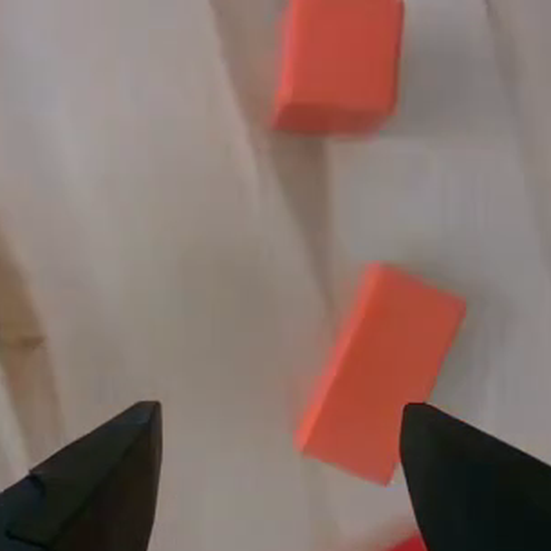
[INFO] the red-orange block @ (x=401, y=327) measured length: 2.3 inches
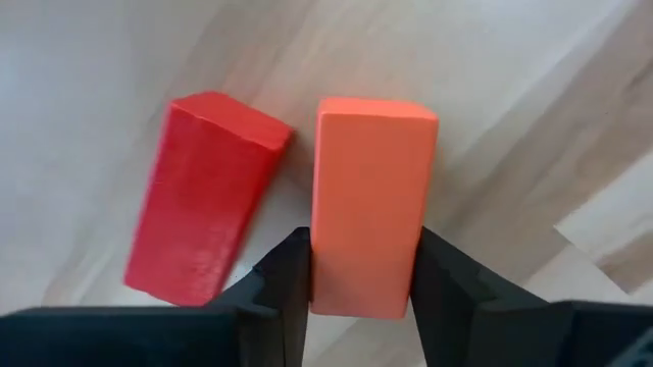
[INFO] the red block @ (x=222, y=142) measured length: 2.4 inches
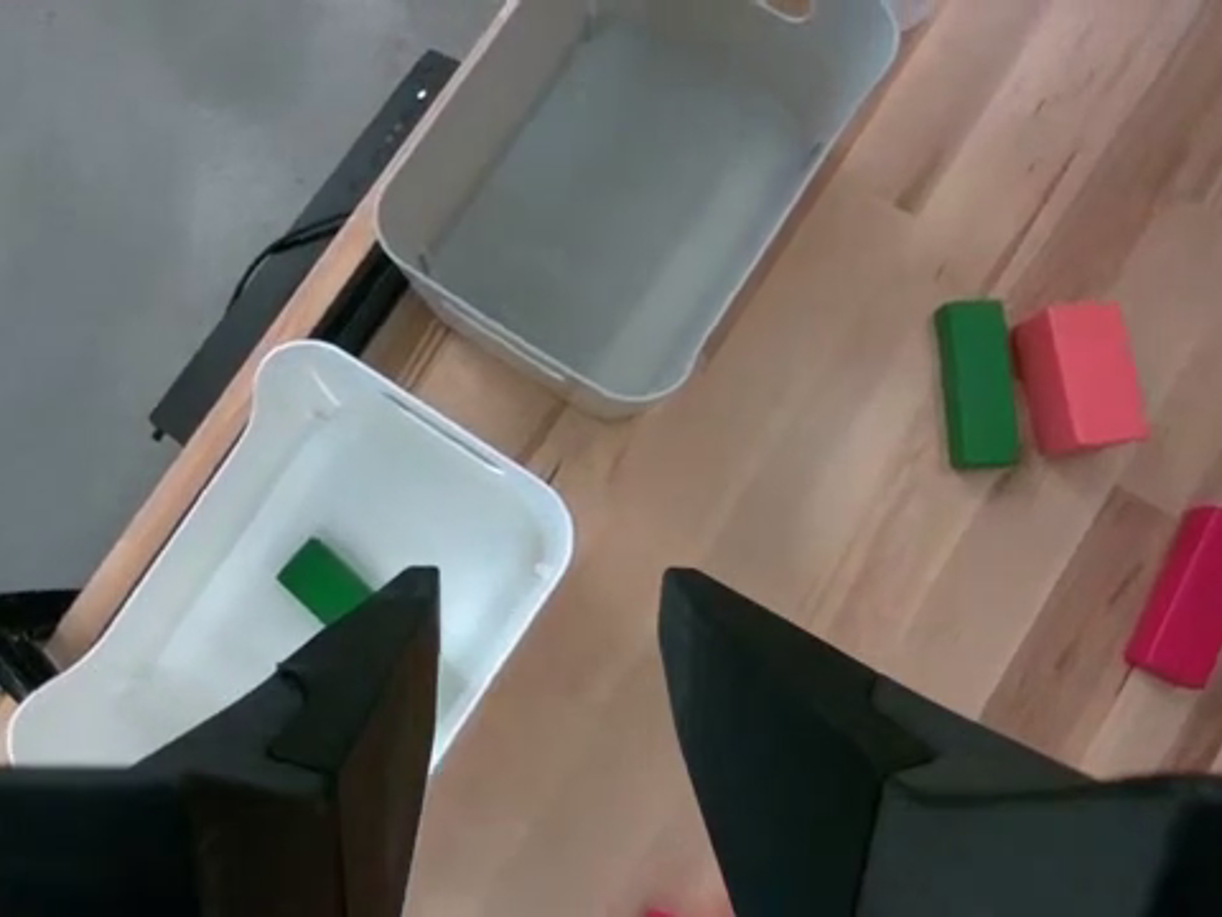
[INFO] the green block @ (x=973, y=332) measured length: 2.9 inches
